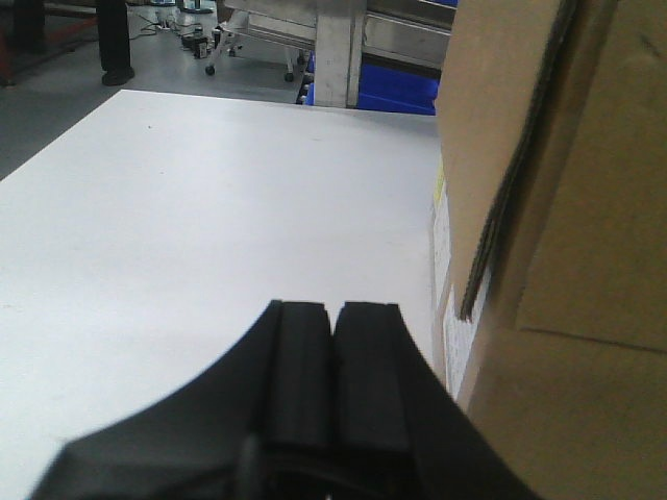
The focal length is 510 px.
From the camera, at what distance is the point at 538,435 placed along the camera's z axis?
175mm

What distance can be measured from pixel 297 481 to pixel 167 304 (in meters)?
0.312

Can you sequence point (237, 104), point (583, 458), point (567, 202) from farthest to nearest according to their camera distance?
point (237, 104) → point (583, 458) → point (567, 202)

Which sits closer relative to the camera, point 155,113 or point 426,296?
point 426,296

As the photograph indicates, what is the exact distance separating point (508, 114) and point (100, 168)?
467 millimetres

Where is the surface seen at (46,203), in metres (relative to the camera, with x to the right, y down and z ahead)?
(-0.250, -0.020, 0.463)

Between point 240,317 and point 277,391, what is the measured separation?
0.284 meters

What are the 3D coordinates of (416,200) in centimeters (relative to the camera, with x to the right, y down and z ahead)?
(9.6, -2.6, 51.7)

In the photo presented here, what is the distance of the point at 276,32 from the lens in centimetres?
71.8

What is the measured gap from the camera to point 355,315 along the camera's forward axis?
10.1 cm

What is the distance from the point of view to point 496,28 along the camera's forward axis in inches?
8.17

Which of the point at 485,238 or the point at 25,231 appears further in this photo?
the point at 25,231

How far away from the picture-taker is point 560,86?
0.432ft

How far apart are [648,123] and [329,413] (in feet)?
0.355

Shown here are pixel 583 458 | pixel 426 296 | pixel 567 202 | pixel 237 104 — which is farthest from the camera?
pixel 237 104

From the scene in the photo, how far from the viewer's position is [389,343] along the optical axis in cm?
9.3

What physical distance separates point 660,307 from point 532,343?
0.036 m

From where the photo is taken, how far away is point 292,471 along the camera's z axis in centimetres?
6.9

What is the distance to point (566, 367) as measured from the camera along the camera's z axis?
6.29 inches

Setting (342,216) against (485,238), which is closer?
(485,238)

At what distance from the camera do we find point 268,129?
655mm

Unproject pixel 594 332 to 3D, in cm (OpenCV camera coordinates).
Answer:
(8.1, 3.2, 15.2)
